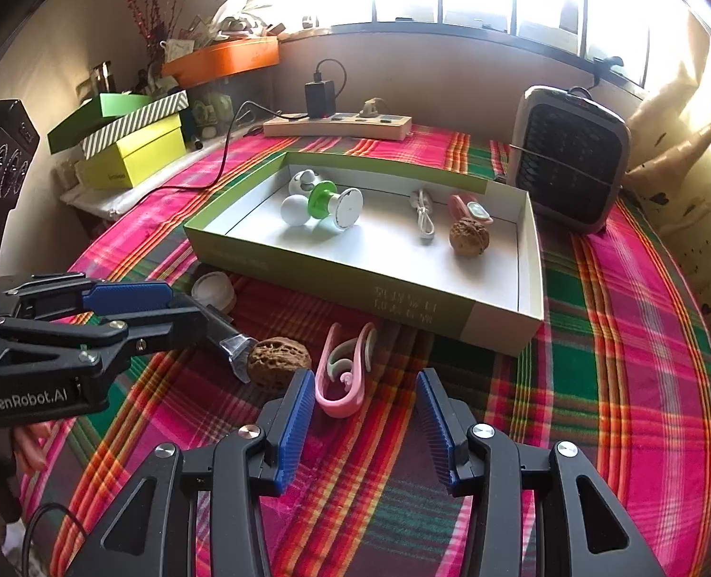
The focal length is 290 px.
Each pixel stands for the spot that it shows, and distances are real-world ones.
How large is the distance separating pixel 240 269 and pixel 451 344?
14.6 centimetres

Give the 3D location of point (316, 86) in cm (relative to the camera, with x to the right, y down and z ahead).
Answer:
(-6.6, -33.3, 39.2)

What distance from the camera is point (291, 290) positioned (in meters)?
0.19

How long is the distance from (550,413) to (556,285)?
0.10m

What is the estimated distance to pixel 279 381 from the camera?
0.408 ft

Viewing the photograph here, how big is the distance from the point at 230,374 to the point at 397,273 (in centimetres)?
12.2

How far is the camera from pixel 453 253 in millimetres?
204

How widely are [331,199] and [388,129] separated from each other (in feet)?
0.83

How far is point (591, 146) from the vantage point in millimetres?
169

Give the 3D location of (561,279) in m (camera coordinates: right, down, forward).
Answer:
(0.160, -0.009, 0.186)

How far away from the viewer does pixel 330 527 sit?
9.2 centimetres

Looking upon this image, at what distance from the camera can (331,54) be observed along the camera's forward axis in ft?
1.58

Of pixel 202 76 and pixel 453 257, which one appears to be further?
pixel 202 76

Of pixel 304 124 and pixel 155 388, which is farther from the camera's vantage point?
pixel 304 124

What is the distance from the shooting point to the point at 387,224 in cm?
23.1

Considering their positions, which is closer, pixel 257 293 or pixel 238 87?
pixel 257 293

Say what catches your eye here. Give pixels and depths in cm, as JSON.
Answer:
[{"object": "white round lid", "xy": [214, 290], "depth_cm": 16.5}, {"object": "pink clip", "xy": [347, 371], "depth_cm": 13.4}, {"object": "shallow green-walled box", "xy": [531, 264], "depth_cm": 16.0}, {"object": "grey heater", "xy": [572, 162], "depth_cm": 19.0}, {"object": "loose walnut", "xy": [278, 357], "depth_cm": 12.5}]

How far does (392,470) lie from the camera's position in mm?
109
